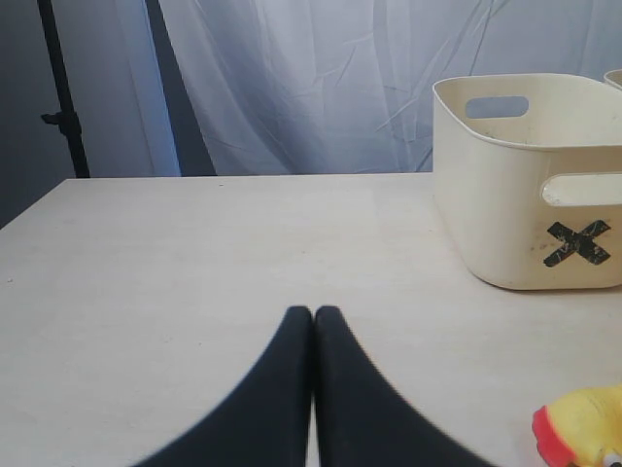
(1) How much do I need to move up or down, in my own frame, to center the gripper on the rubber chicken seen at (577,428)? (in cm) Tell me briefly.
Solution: Estimate: 14.3 centimetres down.
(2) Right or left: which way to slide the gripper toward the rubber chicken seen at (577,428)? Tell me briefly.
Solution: Right, no doubt.
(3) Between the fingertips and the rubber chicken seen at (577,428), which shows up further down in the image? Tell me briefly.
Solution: In the image, the rubber chicken seen at (577,428) appears further down.
